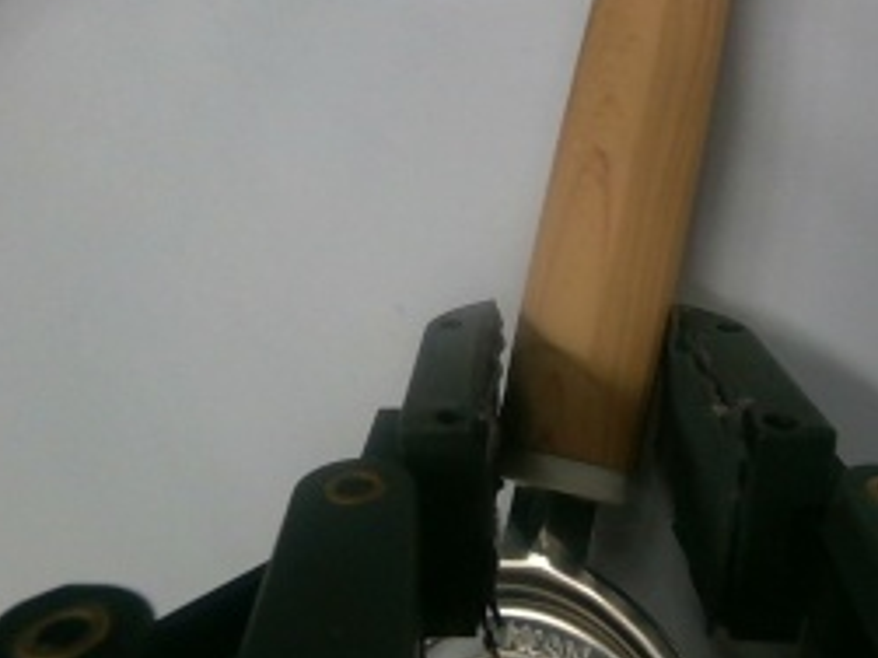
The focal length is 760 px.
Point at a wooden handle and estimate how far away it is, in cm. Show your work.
Position in the image: (624, 183)
Edges: (554, 169), (691, 197)
Span in the image = sqrt((691 - 554)^2 + (197 - 169)^2) = 140 px
Actual span ≈ 1.7 cm
Depth = focal length * actual span / span in the image = 760 * 1.7 / 140 = 9.2 cm
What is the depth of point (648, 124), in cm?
9.1
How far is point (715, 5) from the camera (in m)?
0.095
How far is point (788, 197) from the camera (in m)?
0.115
